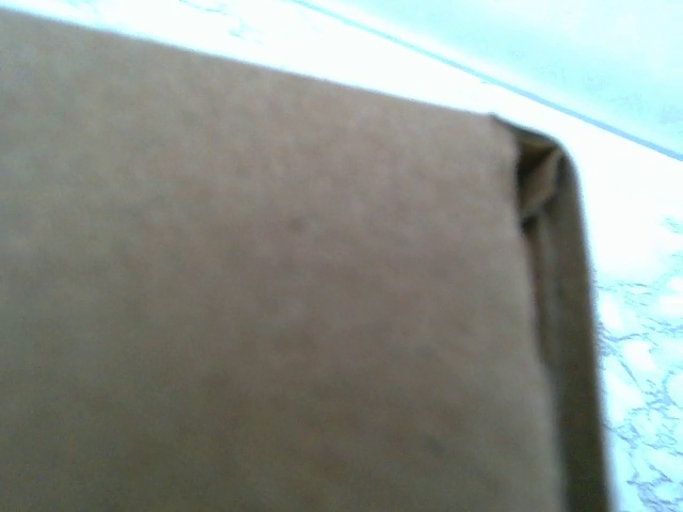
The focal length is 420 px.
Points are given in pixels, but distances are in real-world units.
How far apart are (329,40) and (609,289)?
235 millimetres

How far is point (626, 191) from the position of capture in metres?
0.28

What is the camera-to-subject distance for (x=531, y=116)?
29.1 centimetres

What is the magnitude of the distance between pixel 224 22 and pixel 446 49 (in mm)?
161

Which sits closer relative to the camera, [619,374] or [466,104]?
[619,374]

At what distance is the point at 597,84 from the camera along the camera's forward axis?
0.31m

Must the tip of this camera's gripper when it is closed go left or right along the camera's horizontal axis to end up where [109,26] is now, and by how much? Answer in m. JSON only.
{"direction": "left", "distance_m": 0.137}

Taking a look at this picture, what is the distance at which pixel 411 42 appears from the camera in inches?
12.32

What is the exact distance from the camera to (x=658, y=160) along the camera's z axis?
0.30 meters

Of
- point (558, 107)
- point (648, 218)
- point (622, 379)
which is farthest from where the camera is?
point (558, 107)

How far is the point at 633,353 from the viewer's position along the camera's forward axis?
8.54 inches

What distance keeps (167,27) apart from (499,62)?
0.769 feet

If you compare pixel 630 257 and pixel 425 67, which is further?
pixel 425 67

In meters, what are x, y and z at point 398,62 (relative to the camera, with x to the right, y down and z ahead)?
(0.039, -0.135, 0.287)

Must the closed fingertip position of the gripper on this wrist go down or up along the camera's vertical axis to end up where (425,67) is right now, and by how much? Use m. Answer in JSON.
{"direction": "up", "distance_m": 0.169}

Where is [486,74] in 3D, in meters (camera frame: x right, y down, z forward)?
(0.108, -0.138, 0.311)

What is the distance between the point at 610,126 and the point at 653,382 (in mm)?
197

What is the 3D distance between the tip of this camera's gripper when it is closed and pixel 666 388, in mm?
205

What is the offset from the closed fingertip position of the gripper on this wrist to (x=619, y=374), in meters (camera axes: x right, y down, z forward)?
(0.139, 0.022, 0.116)

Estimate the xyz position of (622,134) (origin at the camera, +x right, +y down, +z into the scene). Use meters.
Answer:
(0.209, -0.093, 0.310)

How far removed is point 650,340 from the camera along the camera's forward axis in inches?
8.79

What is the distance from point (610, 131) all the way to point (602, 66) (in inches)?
1.84

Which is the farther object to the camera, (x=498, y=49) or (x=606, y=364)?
(x=498, y=49)

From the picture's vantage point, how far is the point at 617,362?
0.21 metres

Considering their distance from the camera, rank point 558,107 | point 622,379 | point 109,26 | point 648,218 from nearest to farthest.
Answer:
point 622,379 → point 109,26 → point 648,218 → point 558,107

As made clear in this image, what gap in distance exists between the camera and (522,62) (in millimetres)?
313

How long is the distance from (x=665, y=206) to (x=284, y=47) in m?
0.27
